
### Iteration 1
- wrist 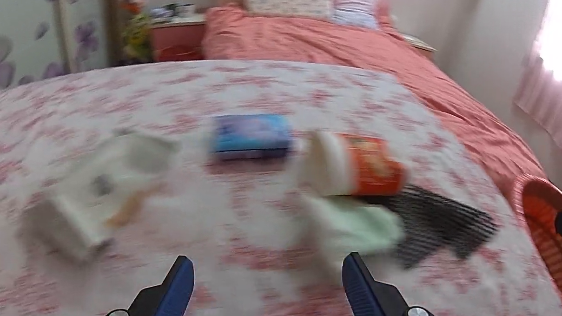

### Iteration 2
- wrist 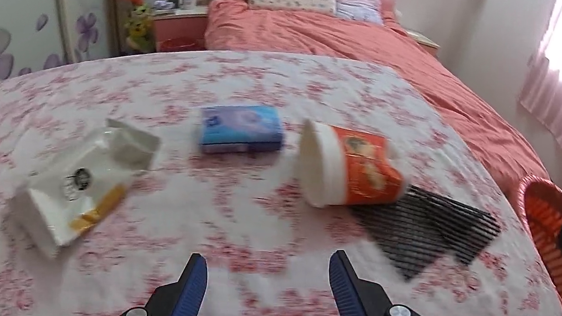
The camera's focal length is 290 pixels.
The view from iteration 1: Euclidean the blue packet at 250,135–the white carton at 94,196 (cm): 14
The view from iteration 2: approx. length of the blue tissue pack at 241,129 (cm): 7
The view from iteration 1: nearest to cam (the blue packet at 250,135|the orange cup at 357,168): orange cup
